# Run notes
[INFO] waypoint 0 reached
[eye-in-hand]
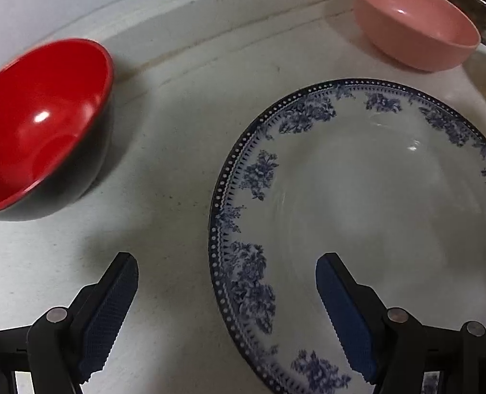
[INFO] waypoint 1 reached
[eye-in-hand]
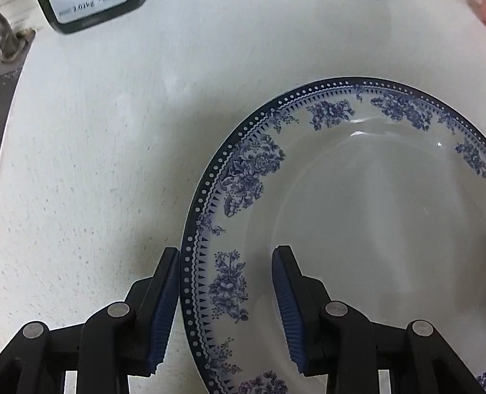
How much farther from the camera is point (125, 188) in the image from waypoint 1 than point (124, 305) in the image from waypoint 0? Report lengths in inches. 3.1
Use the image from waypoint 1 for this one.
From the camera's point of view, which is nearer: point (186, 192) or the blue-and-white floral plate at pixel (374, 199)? blue-and-white floral plate at pixel (374, 199)
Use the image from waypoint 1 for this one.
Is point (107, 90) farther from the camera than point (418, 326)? Yes.
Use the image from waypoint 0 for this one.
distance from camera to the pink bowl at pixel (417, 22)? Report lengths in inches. 8.9
